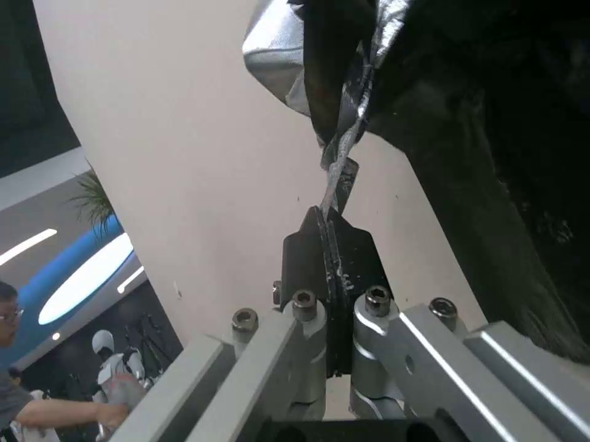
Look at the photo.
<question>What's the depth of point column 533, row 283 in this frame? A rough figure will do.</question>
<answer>0.27m.</answer>
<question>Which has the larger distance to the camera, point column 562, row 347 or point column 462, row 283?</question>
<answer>Point column 462, row 283.</answer>
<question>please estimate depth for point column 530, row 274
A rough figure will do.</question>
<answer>0.27m.</answer>
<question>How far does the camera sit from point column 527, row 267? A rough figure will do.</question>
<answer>0.27m.</answer>
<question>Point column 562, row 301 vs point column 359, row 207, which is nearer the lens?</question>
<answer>Point column 562, row 301.</answer>
